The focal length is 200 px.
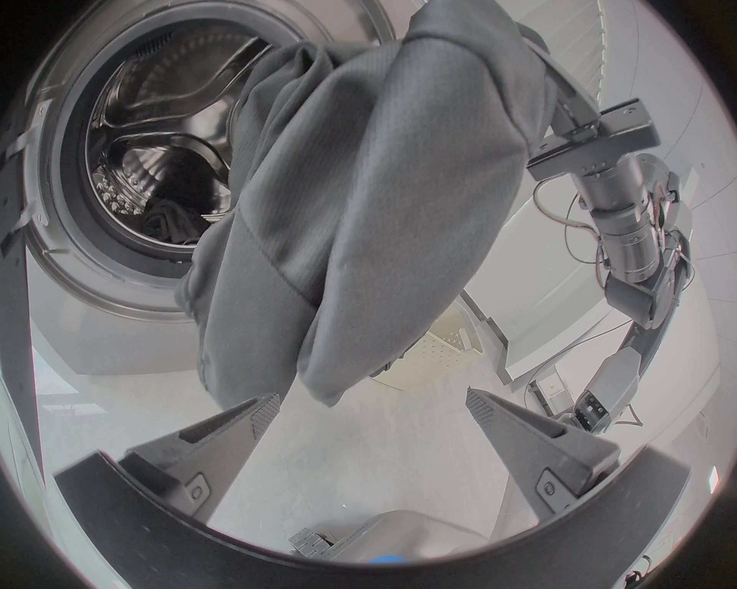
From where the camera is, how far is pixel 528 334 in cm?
181.2

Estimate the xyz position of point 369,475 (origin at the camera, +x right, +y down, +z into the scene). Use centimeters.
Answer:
(0.3, 52.0, 44.5)

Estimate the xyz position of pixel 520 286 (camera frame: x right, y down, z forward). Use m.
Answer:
(1.722, -0.088, 1.917)

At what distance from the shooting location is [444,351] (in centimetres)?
57.7

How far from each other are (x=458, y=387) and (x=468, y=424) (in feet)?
0.700

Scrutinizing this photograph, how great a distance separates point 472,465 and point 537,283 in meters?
2.026

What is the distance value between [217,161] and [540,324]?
267.0cm

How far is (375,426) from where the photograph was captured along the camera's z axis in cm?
57.5

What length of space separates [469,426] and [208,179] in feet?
4.488

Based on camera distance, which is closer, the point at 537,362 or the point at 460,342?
the point at 460,342

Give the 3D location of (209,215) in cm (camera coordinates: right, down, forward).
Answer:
(-40.9, -20.2, 40.9)

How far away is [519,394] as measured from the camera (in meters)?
1.525

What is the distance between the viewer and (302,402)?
1.628 ft

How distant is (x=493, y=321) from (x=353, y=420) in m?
2.274

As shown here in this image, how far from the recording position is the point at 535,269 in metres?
1.785

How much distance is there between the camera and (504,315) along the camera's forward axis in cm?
209.6

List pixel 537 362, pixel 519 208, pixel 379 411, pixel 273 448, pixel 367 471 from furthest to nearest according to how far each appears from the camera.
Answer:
pixel 519 208, pixel 537 362, pixel 379 411, pixel 367 471, pixel 273 448

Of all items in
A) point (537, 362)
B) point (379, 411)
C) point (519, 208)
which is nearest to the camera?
point (379, 411)

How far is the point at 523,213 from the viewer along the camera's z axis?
1739 millimetres

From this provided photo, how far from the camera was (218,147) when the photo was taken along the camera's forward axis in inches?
11.13

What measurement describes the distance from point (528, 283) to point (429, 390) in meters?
1.910

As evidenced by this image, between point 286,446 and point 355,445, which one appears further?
point 355,445

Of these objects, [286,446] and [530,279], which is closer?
[286,446]
